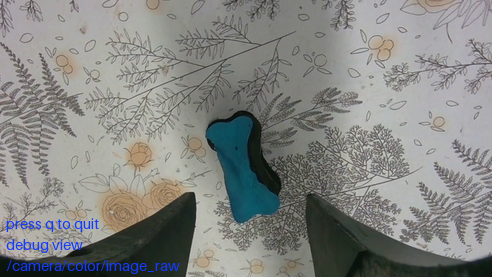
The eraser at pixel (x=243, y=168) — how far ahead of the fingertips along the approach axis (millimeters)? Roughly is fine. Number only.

42

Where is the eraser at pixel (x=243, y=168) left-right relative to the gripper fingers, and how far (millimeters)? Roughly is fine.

left 5

